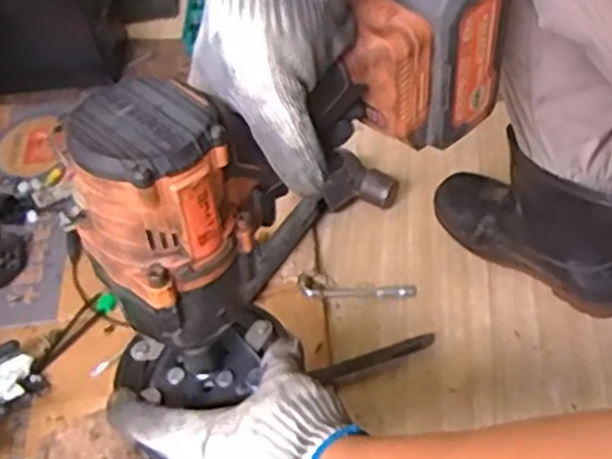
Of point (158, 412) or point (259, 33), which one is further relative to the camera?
point (158, 412)

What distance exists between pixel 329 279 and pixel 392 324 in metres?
0.088

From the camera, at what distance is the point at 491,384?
2.286 feet

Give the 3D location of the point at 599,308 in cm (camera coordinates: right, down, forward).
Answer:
(28.5, 7.6, 69.9)

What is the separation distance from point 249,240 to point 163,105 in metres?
0.082

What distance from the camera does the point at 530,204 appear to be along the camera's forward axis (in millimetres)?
687

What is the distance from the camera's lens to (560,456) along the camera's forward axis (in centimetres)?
23.5

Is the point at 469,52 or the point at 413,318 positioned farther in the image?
the point at 413,318

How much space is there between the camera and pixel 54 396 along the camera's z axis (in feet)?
2.406

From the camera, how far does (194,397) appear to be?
48.7 centimetres

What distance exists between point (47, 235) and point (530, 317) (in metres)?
0.529

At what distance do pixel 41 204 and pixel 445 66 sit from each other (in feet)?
1.947

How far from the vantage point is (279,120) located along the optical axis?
0.387 m

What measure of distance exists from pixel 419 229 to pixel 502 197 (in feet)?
0.400

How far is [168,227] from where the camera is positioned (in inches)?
14.41

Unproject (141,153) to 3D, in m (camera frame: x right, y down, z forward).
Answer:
(-0.069, -0.032, 0.343)

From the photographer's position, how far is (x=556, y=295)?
2.427ft

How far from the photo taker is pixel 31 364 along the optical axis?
0.740m

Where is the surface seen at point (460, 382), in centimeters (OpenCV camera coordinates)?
(14.8, 14.6, 70.2)

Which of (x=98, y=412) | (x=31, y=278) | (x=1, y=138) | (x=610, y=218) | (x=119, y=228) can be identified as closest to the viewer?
(x=119, y=228)

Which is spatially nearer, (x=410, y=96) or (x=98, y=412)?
(x=410, y=96)

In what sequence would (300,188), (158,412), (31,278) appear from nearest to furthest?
(300,188) → (158,412) → (31,278)

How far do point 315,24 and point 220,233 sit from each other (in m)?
0.115
